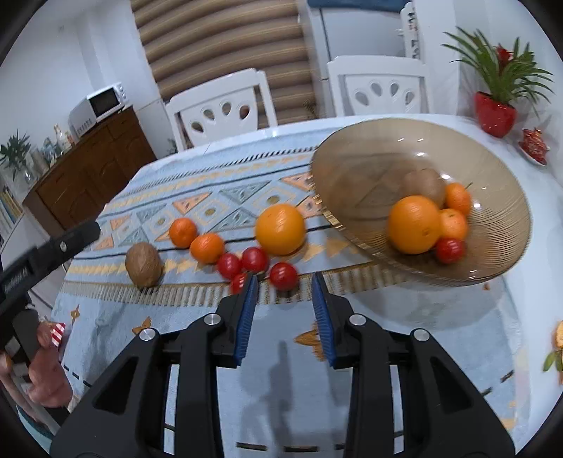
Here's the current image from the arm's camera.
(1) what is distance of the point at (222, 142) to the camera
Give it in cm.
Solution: ~55.4 cm
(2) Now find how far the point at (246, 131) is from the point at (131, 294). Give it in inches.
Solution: ~24.1 in
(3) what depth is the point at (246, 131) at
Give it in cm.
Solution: ~68.3 cm
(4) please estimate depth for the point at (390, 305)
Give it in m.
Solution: ~0.174 m
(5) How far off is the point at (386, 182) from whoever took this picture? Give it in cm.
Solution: ~28.4 cm
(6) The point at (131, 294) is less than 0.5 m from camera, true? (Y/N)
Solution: Y
